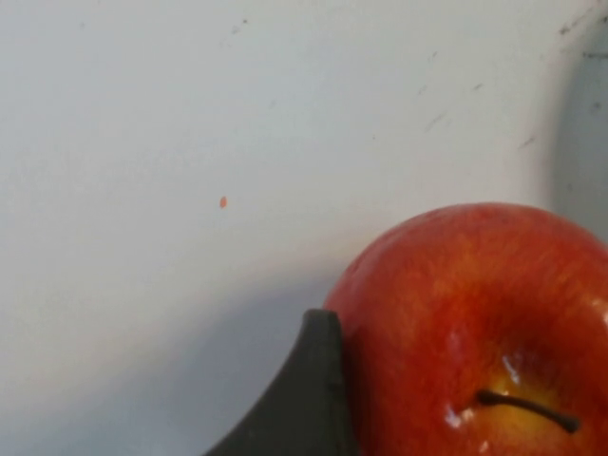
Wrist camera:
1. If I'm looking through this camera, how far away is point (171, 379)? I need it in cm.
17.8 centimeters
2. Estimate the distance from the camera to point (605, 185). I need it in cm.
20.3 centimeters
3. Distance between point (534, 180) and point (605, 185) please
I need it in cm.
3.0 centimeters
4. What depth does the camera see point (43, 358) at? I need it in cm.
18.0 centimeters
